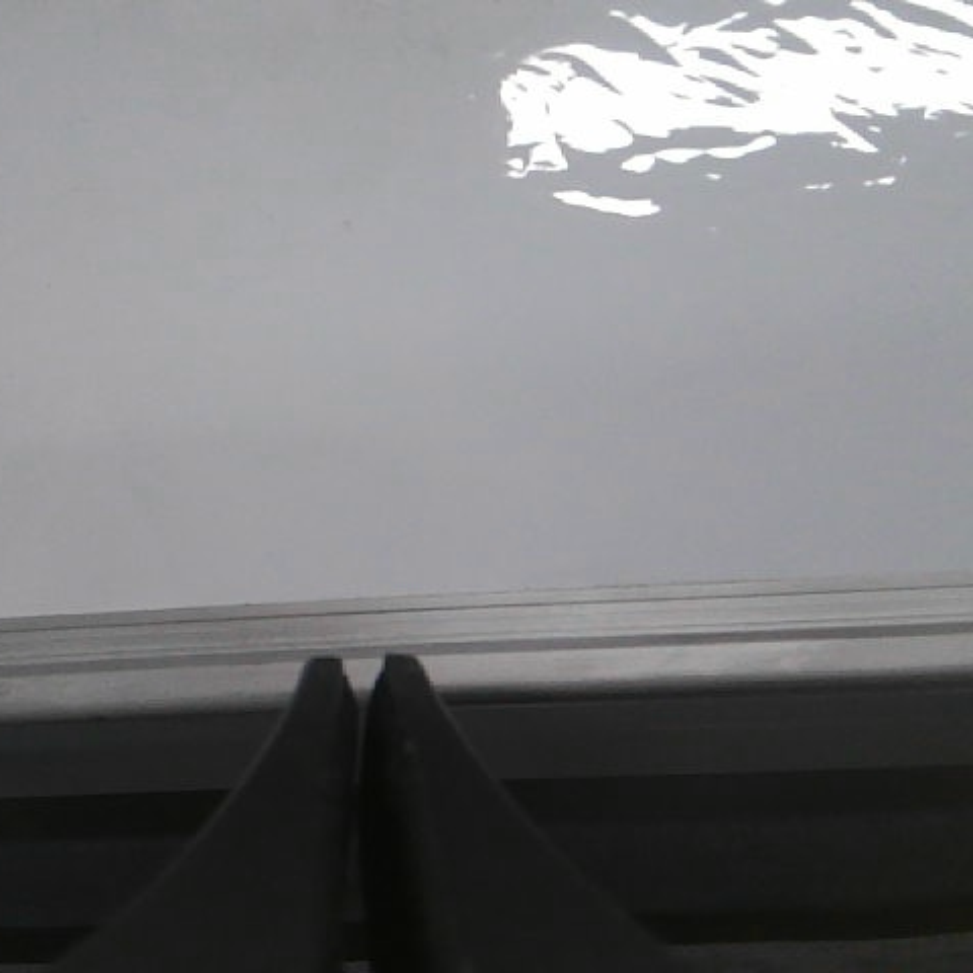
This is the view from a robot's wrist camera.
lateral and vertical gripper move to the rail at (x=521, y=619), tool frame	right 3cm; down 3cm
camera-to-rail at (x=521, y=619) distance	20cm
